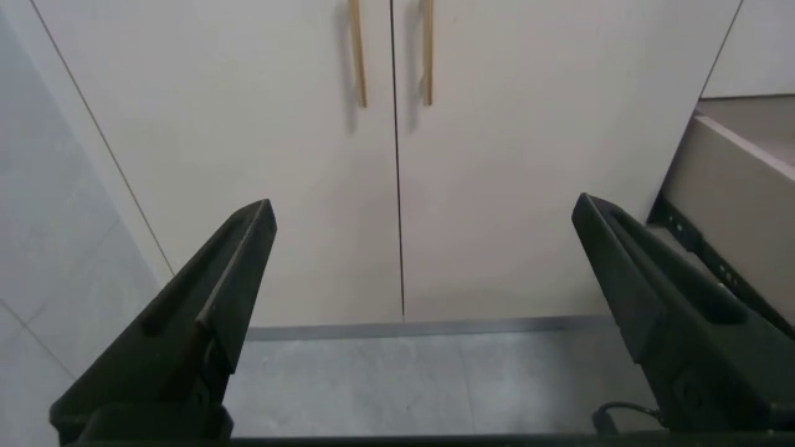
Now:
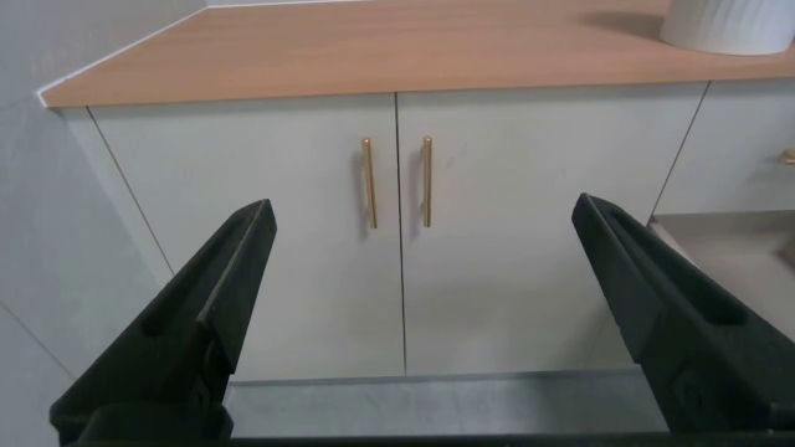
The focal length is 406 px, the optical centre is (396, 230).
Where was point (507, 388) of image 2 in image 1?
[520, 339]
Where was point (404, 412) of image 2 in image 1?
[402, 367]
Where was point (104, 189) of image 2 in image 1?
[33, 57]
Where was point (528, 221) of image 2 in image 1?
[549, 106]
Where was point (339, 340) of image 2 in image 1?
[327, 275]
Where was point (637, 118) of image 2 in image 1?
out of view
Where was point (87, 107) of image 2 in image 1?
out of view
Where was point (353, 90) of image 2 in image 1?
out of view
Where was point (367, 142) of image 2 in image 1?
out of view
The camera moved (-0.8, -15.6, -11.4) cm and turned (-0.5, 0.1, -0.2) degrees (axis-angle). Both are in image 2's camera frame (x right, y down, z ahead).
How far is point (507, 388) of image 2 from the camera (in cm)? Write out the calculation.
Same point in image 1: (520, 339)
Lens distortion: small
Without the rotation = (520, 339) rotated by (0.5, -0.1, 0.2) degrees = (519, 336)
Disparity in y = 336 - 388 = -52 px
Pixels from centre = 336 - 230 = 106 px
Depth = (focal length × move down - pixels from centre × move ahead) / disparity = (406 × (-15.6) - 106 × (-11.4)) / (-52) = (-6333.6 - (-1208.4)) / (-52) = -5125.2 / (-52) = 98.6 cm
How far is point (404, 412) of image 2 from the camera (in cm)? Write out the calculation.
Same point in image 1: (402, 367)
Lens distortion: small
Without the rotation = (402, 367) rotated by (0.5, -0.1, 0.2) degrees = (401, 363)
Disparity in y = 363 - 412 = -49 px
Pixels from centre = 363 - 230 = 133 px
Depth = (focal length × move down - pixels from centre × move ahead) / disparity = (406 × (-15.6) - 133 × (-11.4)) / (-49) = (-6333.6 - (-1516.2)) / (-49) = -4817.4 / (-49) = 98.3 cm
